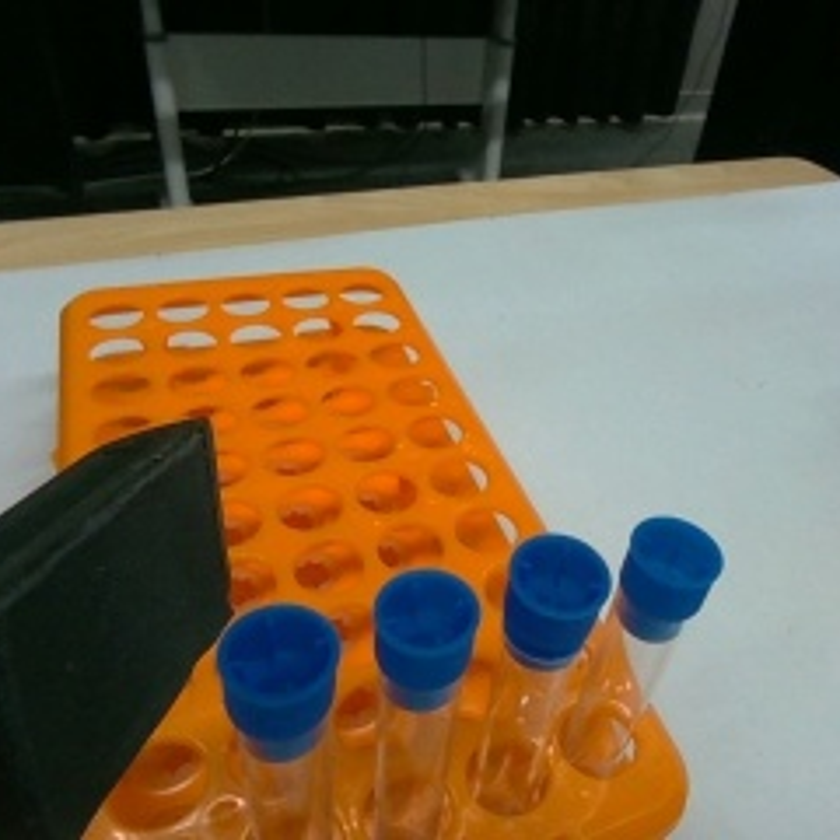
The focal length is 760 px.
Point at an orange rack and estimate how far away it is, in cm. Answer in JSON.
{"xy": [372, 491], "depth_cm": 23.0}
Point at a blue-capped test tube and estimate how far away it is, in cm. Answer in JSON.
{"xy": [670, 565], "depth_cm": 13.2}
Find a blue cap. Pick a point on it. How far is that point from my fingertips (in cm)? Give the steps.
Where the fingertips would meet: at (590, 472), depth ≈ 11.4 cm
Blue cap: at (425, 603), depth ≈ 11.9 cm
Forward = object depth − fingertip depth = 11.9 − 11.4 = 0.5 cm
Right of the fingertips ≈ -2.5 cm
Down from the fingertips ≈ 2.1 cm
Straight-line distance = √(forward² + right² + down²) = √(0.5² + (-2.5)² + 2.1²) = 3.3 cm
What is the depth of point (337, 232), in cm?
48.8
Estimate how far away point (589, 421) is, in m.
0.344
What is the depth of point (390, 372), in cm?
27.2
